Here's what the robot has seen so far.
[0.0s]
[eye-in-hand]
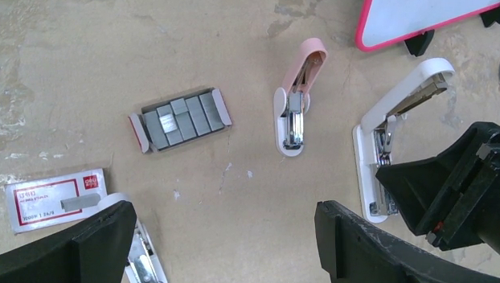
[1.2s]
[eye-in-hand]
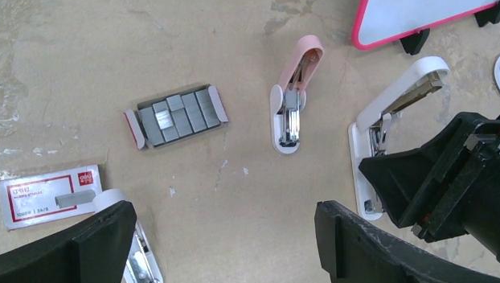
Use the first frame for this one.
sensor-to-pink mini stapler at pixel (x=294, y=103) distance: 33.1 cm
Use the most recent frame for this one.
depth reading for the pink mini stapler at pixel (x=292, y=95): 33.1 cm
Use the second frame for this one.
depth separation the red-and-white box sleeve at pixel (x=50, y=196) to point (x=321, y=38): 12.1 cm
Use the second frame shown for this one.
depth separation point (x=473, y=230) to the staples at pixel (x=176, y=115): 7.2 cm
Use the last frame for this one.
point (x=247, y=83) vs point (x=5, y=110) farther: point (x=247, y=83)
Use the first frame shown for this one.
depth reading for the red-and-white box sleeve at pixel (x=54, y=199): 25.8 cm
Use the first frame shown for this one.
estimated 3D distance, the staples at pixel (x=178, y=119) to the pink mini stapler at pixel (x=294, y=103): 11.0 cm
